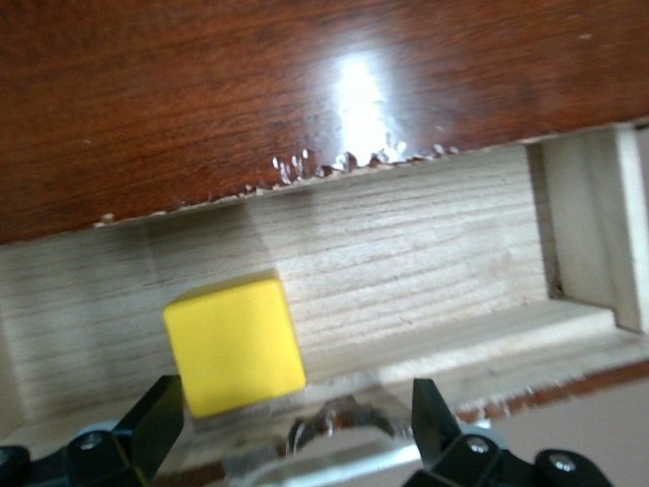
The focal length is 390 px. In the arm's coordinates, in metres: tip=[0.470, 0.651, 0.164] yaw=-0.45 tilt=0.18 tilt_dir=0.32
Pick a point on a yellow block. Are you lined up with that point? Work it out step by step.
Yellow block: pixel (230, 329)
Where the gripper would land: (301, 387)
Gap right in the picture ≈ -0.028 m
Gap up in the picture ≈ 0.026 m
Picture right, in the arm's axes = (cos(yaw), sin(yaw)) = (cos(-0.45), sin(-0.45)) = (0.900, -0.435)
Picture up, in the arm's axes = (-sin(yaw), cos(yaw)) = (0.435, 0.900)
Move = gap right × picture right + gap up × picture up = -0.028 × (0.900, -0.435) + 0.026 × (0.435, 0.900) = (-0.014, 0.036) m
Goal = tip + move = (0.470, 0.651) + (-0.014, 0.036) = (0.456, 0.687) m
Distance to move = √((-0.014)² + 0.036²) = 0.039 m
Lined up (within 0.02 m)? 0.039 ≥ 0.02, so no
